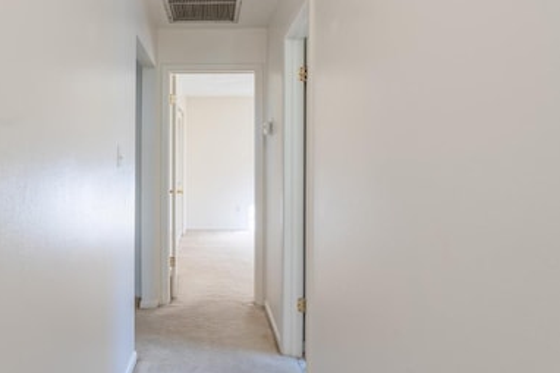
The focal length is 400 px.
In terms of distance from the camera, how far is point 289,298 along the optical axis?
265cm

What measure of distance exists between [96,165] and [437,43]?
1273 mm

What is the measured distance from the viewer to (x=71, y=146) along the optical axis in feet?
4.01

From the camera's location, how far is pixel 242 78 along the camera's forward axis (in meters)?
5.61

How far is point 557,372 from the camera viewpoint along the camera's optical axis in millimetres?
644

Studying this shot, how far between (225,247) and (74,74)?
15.5 ft

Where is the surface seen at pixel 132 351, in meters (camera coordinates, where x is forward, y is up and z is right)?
(2.33, -0.98, -0.89)

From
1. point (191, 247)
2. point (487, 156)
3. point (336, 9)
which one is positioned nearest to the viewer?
point (487, 156)

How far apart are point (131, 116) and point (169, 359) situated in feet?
5.00

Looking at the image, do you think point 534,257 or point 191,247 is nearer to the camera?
point 534,257

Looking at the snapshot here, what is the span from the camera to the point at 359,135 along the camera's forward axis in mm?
1311

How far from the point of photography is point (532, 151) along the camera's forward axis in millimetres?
658

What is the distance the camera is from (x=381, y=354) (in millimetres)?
1189

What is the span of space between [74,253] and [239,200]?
6.03 meters

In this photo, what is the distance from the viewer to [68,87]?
117 cm

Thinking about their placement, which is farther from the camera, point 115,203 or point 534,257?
point 115,203

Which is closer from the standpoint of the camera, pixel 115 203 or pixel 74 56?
pixel 74 56

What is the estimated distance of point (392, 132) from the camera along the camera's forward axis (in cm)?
109

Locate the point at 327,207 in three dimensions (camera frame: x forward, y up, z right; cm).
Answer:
(164, -8, 17)

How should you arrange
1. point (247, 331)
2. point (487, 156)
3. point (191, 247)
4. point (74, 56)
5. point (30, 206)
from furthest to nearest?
point (191, 247) > point (247, 331) > point (74, 56) > point (30, 206) > point (487, 156)

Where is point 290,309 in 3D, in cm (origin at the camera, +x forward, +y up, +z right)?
(266, -77, 4)

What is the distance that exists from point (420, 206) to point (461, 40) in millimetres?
356

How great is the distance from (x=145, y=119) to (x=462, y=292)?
9.30ft
